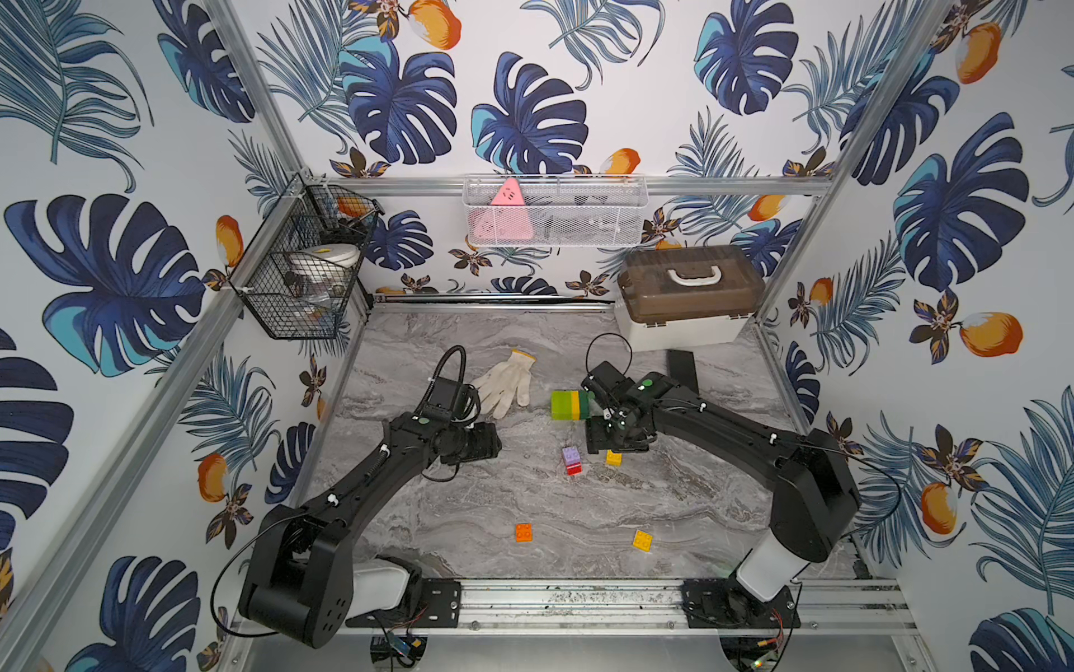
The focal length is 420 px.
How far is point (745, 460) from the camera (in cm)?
50.8
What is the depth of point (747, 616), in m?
0.666
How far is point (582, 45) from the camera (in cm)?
74.5
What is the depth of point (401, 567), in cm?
66.3
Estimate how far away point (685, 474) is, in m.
0.927
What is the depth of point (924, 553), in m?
0.727
